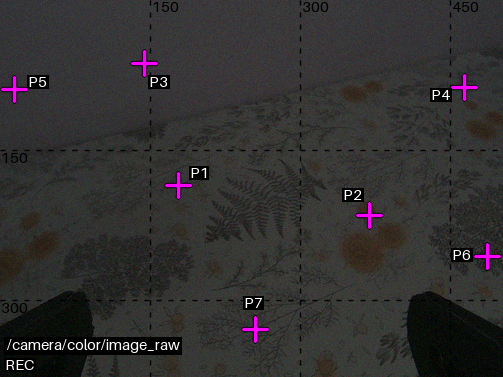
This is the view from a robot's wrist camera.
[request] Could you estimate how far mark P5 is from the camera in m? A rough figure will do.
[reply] around 0.36 metres
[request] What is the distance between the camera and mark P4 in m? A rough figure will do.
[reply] around 0.53 metres
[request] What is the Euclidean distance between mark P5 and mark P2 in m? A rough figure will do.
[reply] around 0.41 metres
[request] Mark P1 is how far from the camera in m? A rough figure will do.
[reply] around 0.40 metres
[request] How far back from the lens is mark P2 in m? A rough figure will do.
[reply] around 0.39 metres
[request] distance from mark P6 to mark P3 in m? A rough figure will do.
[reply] around 0.43 metres
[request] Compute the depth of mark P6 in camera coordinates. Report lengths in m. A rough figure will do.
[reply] around 0.36 metres
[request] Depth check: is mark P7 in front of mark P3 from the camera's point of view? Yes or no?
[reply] yes
